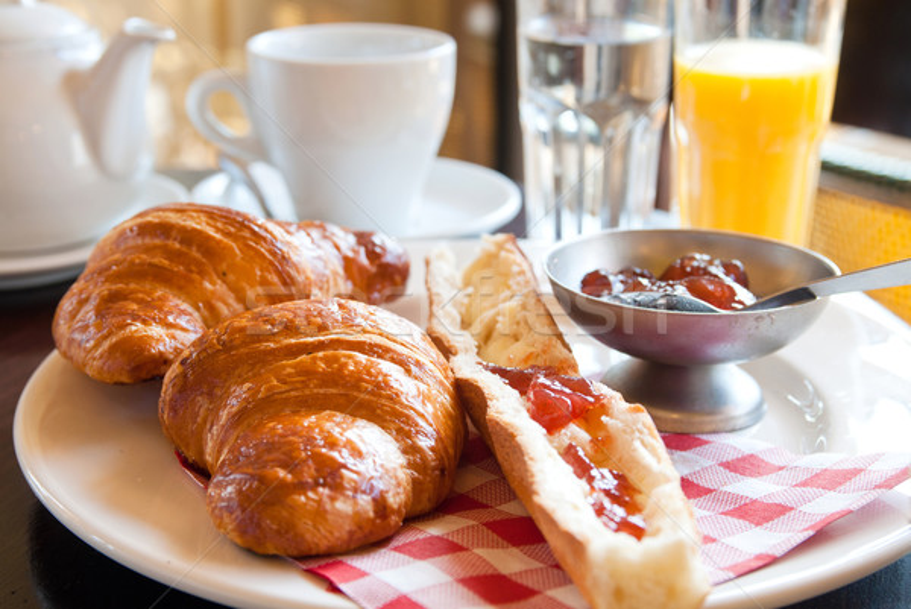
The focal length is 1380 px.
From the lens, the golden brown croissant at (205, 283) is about 45.5 centimetres away.
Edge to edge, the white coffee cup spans 11.3 centimetres.
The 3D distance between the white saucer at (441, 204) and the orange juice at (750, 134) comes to 15.1 centimetres.
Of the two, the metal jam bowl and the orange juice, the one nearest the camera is the metal jam bowl.
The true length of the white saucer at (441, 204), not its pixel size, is 15.2 centimetres.
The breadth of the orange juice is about 6.4 centimetres.
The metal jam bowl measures 7.8 centimetres across.
